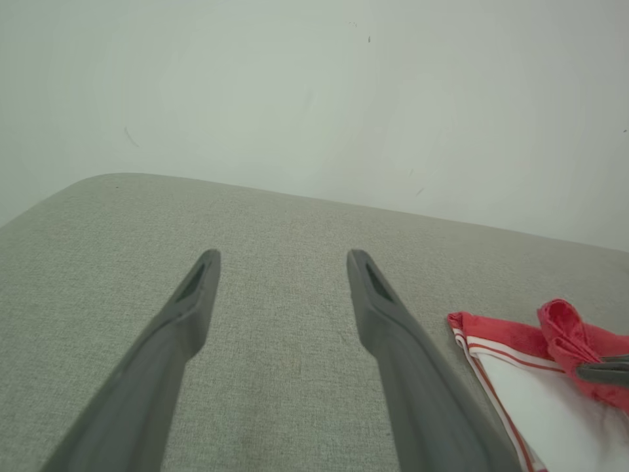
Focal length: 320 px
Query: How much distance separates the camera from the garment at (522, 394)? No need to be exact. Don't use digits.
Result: Twenty-four centimetres.
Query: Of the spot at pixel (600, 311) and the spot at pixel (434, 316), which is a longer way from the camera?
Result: The spot at pixel (600, 311).
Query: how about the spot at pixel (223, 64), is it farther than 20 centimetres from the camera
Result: Yes.
